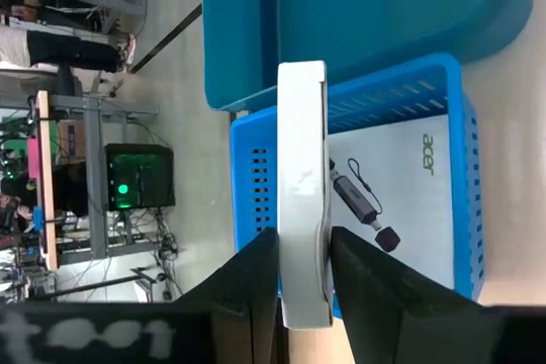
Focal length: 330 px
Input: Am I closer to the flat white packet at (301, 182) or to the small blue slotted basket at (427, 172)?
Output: The flat white packet.
